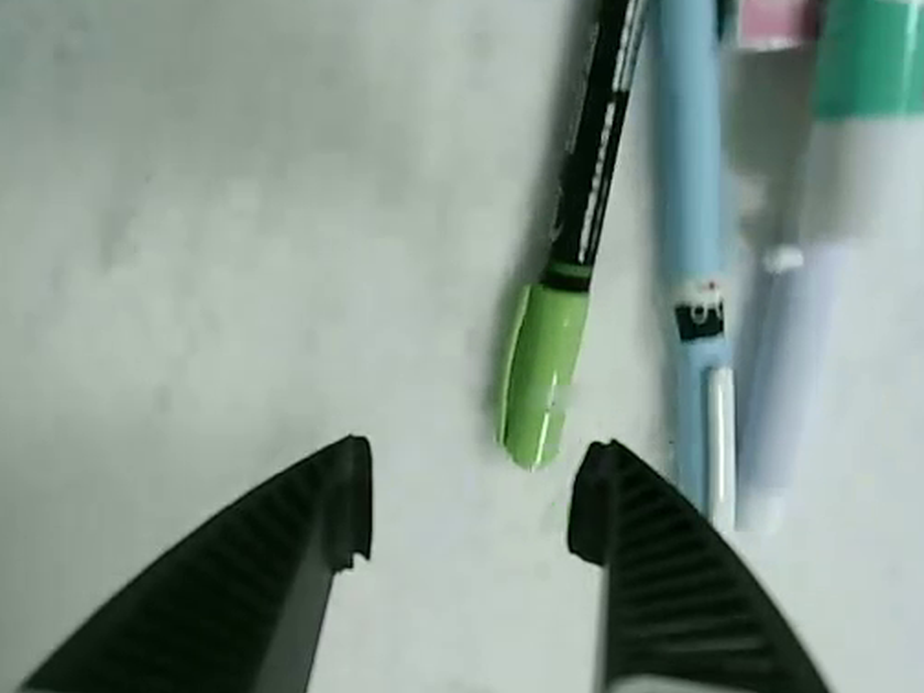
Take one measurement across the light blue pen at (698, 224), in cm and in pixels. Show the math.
Actual size ≈ 1.4 cm
Edge pixels: (657, 226), (723, 223)
Size in pixels = √((723 − 657)² + (226 − 223)²) = 66 px
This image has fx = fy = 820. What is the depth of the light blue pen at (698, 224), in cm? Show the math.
Distance = focal length × actual size ÷ size in pixels = 820 × 1.4 ÷ 66 = 17.4 cm
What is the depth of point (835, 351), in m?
0.192
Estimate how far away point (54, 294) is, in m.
0.185
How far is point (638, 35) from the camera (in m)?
0.171
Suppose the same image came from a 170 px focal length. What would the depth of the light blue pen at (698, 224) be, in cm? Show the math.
Distance = focal length × actual size ÷ size in pixels = 170 × 1.4 ÷ 66 = 3.6 cm
